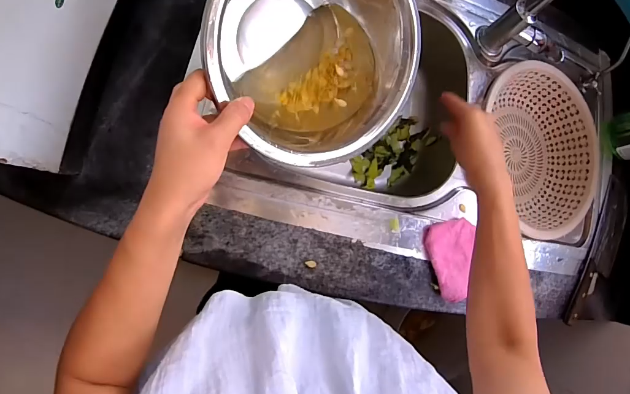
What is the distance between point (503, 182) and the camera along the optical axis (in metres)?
0.388

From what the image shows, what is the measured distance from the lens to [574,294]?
21.90 inches

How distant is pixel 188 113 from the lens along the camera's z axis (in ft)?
0.903

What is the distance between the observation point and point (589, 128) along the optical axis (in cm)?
57.7

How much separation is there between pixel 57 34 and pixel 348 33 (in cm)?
34.4

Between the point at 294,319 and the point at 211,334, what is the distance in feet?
0.276

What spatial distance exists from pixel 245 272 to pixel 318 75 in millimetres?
268

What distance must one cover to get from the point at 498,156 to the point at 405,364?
0.833 feet

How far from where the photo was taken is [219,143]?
27.4 cm

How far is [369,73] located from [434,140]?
30.1 centimetres

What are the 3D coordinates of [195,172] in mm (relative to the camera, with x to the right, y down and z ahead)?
(-88, -17, 269)

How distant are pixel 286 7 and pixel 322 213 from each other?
29.5cm

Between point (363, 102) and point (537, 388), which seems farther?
point (363, 102)

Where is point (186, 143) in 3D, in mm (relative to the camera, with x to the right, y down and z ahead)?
(-95, -39, 264)

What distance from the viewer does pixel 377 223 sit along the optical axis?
1.666ft

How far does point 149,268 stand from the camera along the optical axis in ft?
0.899

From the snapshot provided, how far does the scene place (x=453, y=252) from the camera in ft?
1.713

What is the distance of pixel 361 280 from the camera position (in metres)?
0.514

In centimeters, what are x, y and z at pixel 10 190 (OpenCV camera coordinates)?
(-47.0, 0.4, 44.4)
